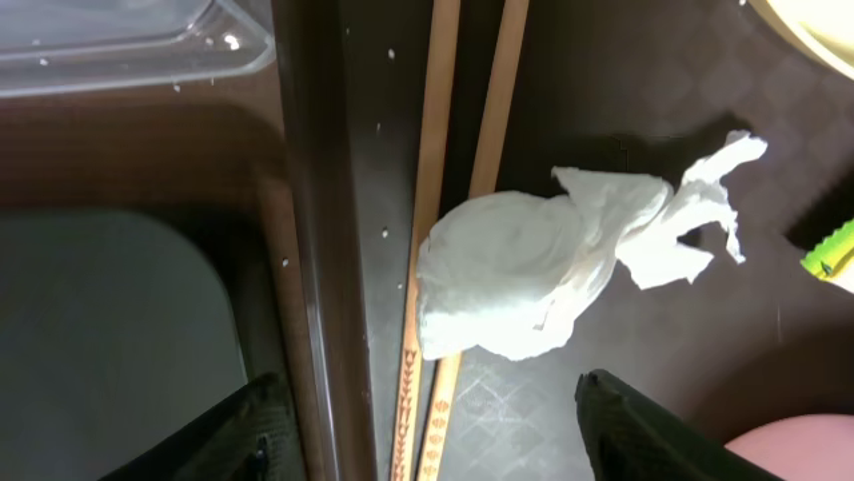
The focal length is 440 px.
The fingertips would draw even with the yellow-green printed snack wrapper at x=829, y=265 after a forward move of 4.2 centimeters.
Relative to the gripper, the yellow-green printed snack wrapper at x=829, y=265 is on the right.
